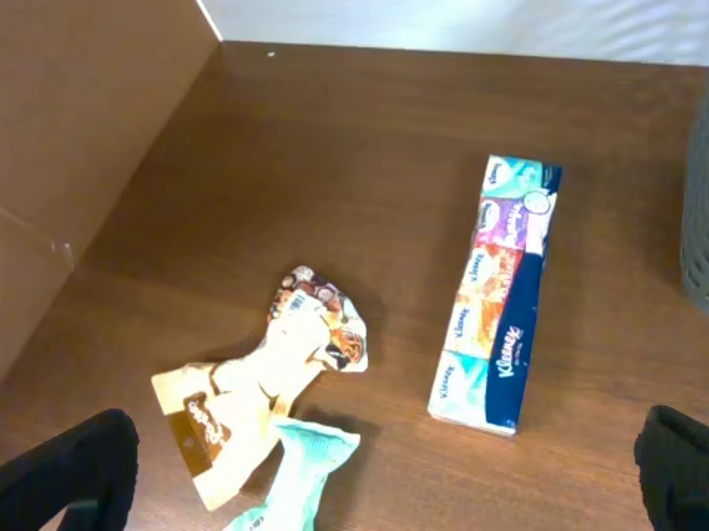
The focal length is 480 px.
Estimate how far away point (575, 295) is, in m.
0.47
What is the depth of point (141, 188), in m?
0.66
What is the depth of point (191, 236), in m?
0.60
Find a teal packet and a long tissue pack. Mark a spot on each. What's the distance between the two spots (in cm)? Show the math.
Teal packet: at (321, 447), depth ≈ 42.8 cm
Long tissue pack: at (479, 390), depth ≈ 39.5 cm
Offset across the image ≈ 14.9 cm
Depth offset = 42.8 - 39.5 = 3.3 cm
Distance = sqrt(offset across the image^2 + depth offset^2) = sqrt(14.9^2 + 3.3^2) = 15.3 cm
